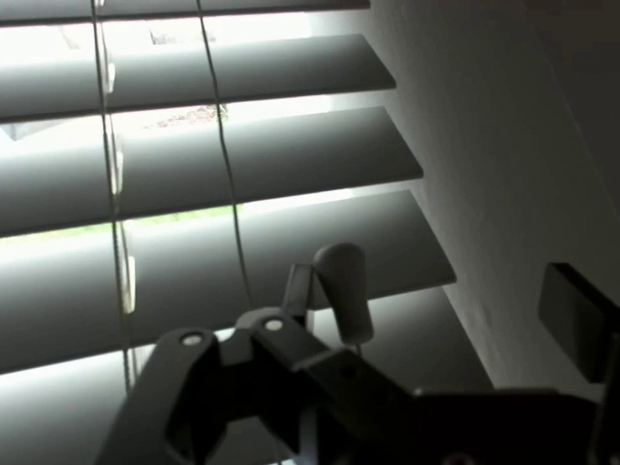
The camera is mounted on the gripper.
<question>Point 268,323 closer than point 361,427?</question>
<answer>No.</answer>
<question>Which is closer: point 315,368, point 568,309?</question>
<answer>point 315,368</answer>
<question>Measure point 568,309 to point 268,323, straight line. I need it in cm.</question>
<answer>9.1</answer>
<question>Taking depth into account, what's the distance between point 172,369 and point 315,368 (cm)?</question>
<answer>3.1</answer>
<question>Give me the depth of point 177,383. I need it in cm.</question>
<answer>9.7</answer>
<question>Does point 172,369 sit beyond the 6.6 cm mark from the camera?</question>
<answer>Yes.</answer>
